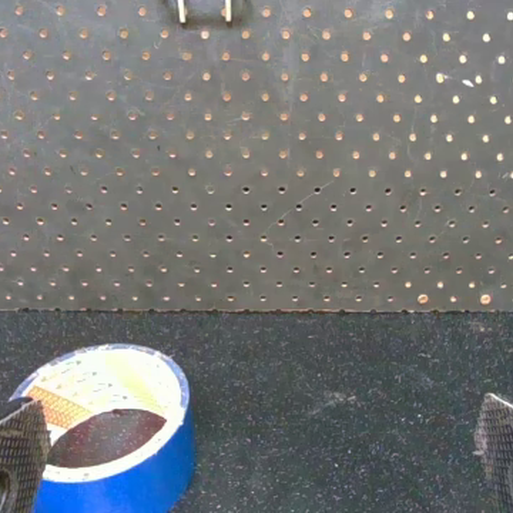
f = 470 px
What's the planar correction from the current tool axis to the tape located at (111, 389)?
Go 0.095 m to the left and 0.131 m down.
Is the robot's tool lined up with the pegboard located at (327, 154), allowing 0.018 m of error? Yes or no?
No.
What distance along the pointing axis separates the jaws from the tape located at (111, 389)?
0.139 m in the pointing direction.
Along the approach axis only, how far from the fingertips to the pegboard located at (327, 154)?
Roughly 0.251 m ahead of the tips.
